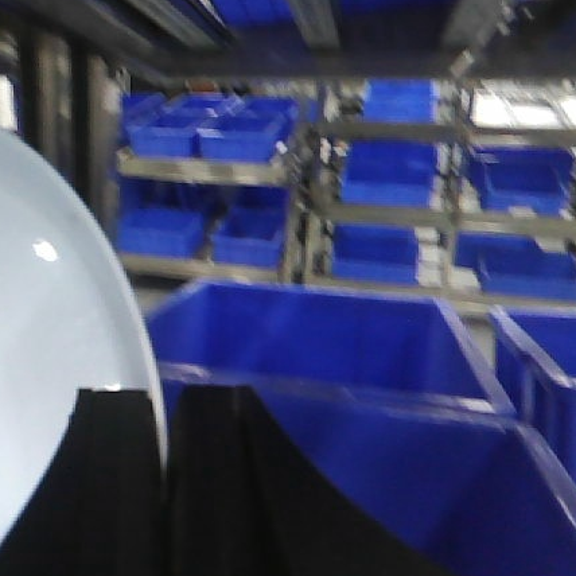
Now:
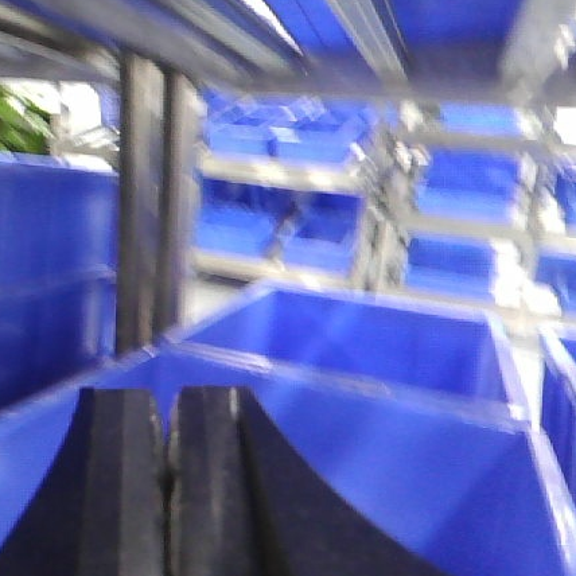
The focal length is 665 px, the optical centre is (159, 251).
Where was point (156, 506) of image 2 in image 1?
on the gripper
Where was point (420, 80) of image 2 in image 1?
[356, 53]
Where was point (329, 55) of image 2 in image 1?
[254, 28]
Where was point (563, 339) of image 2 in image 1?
[517, 320]
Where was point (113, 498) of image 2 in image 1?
on the gripper
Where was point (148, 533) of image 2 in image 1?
on the gripper
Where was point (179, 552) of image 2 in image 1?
on the gripper
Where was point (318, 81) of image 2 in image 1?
[244, 57]
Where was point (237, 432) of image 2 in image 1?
on the gripper
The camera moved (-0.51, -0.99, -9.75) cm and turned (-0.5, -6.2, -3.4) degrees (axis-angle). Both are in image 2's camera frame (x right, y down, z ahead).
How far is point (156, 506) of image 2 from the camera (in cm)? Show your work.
Match in image 1: it moves with the camera, so can't triangulate
Estimated depth ≈ 8.6 cm
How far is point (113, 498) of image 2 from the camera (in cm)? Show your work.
Match in image 1: it moves with the camera, so can't triangulate
Estimated depth ≈ 8.6 cm
